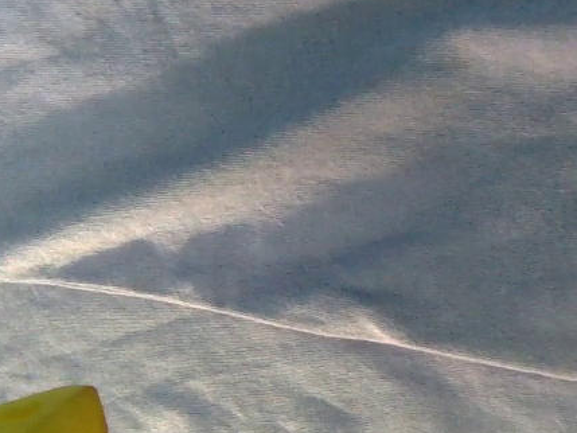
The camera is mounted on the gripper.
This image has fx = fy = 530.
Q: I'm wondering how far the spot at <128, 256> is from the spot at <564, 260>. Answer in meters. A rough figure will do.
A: 0.12
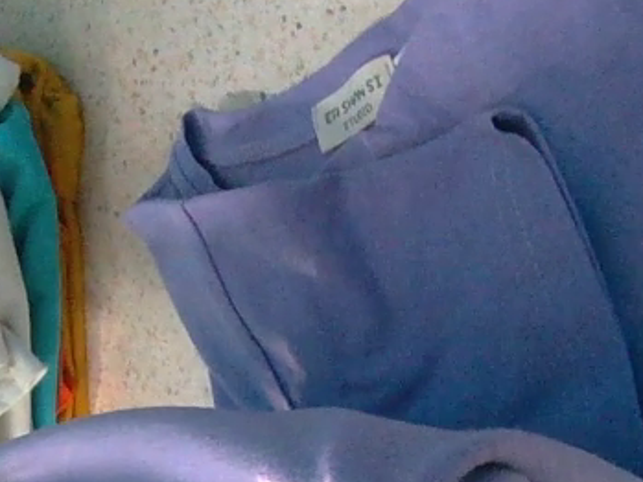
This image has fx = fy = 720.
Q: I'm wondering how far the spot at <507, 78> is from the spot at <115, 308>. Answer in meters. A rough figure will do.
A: 0.24
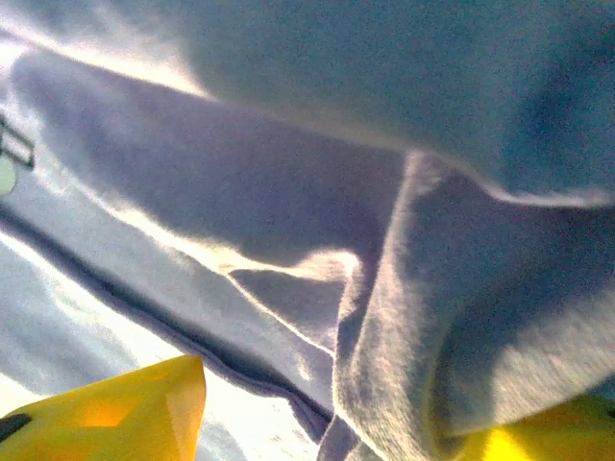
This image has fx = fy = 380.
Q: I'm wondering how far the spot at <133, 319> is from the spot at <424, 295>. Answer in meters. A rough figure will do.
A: 0.09
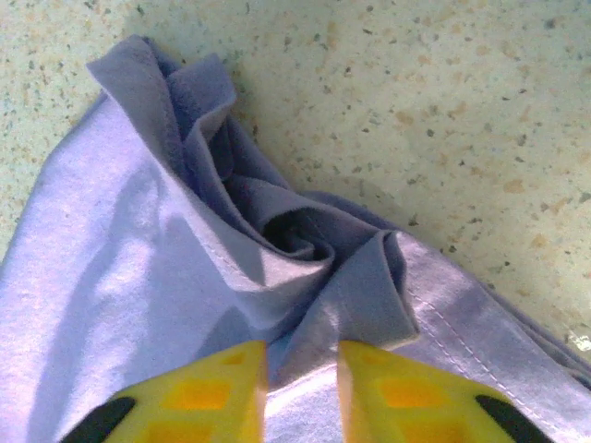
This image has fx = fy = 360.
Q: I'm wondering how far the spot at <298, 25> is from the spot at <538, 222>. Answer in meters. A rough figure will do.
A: 0.09
